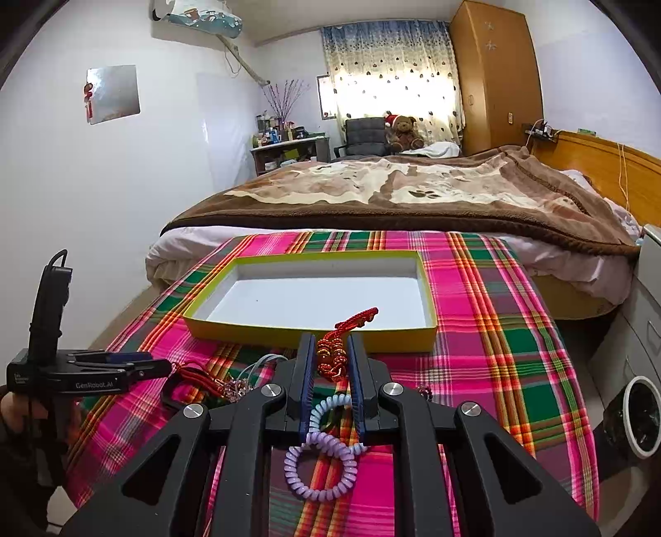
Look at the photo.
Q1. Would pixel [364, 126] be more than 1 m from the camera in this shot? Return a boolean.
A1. True

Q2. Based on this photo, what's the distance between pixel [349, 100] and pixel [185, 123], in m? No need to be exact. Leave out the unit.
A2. 1.69

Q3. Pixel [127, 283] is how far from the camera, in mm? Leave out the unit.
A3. 1169

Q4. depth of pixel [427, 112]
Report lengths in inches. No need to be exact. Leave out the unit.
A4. 82

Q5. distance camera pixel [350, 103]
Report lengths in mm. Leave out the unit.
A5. 2253

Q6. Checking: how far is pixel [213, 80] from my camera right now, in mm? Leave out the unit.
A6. 1571

